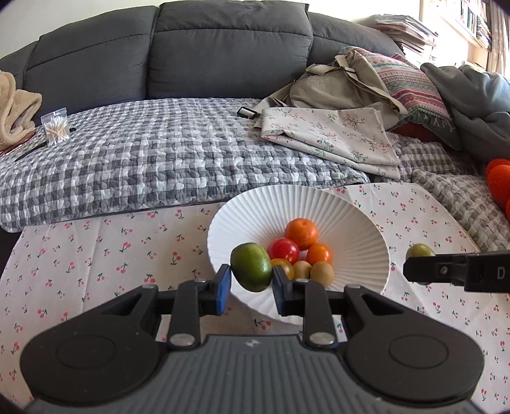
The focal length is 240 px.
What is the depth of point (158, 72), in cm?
67.4
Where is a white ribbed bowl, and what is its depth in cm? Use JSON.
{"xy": [257, 216], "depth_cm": 31.5}
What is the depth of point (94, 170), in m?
0.33
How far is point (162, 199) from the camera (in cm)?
34.2
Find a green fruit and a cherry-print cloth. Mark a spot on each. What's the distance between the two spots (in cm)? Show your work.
Green fruit: pixel (250, 262), depth ≈ 14.8 cm
Cherry-print cloth: pixel (62, 269), depth ≈ 24.2 cm
Difference across the image ≈ 26.1 cm
Depth difference = 24.2 - 14.8 = 9.4 cm
Total distance = √(difference across the image² + depth difference²) = √(26.1² + 9.4²) = 27.7 cm
